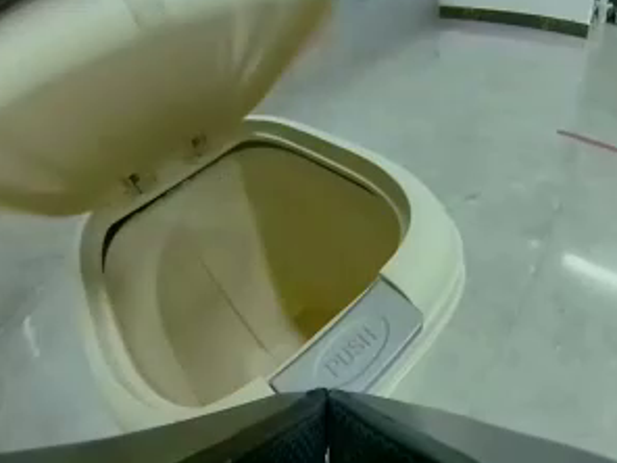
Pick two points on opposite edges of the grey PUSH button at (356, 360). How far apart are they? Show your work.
True size ≈ 2.9 cm
Edges: (327, 329), (374, 379)
Size in pixels = √((374 - 327)² + (379 - 329)²) = 69 px
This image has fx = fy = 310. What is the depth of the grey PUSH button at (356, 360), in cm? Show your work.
Distance from the camera = focal length × true size / size in pixels = 310 × 2.9 / 69 = 13.0 cm
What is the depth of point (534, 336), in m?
0.462
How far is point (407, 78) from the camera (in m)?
1.246
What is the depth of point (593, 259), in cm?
52.5
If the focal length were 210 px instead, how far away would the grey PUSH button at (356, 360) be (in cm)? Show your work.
Distance from the camera = focal length × true size / size in pixels = 210 × 2.9 / 69 = 8.8 cm
